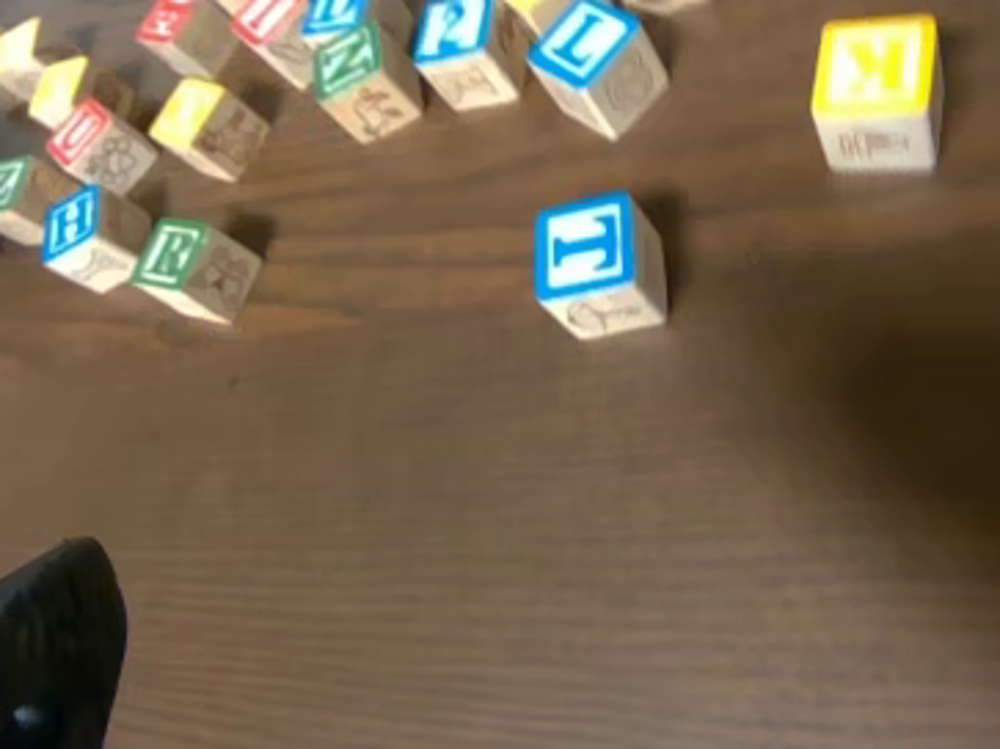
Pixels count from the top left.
**If the image is turned a quarter turn counterclockwise, does the yellow cube seen at column 877, row 78 end up lower or higher than the wooden cube seen at column 596, row 257?**
higher

**If the yellow cube seen at column 877, row 78 and the blue-faced cube seen at column 596, row 64 traded places in a tray, with the yellow cube seen at column 877, row 78 moving to where the blue-faced cube seen at column 596, row 64 is, which way in the image would the yellow cube seen at column 877, row 78 move, left or right?**
left

**If a waterline drawn on the image rose steadily from its bottom edge, which of the blue-faced cube seen at column 596, row 64 or the wooden cube seen at column 596, row 257 would it reach last?**
the blue-faced cube

**Scrolling through this picture from its lower end, which of the blue-faced cube seen at column 596, row 64 or the wooden cube seen at column 596, row 257 do you come across first?**
the wooden cube

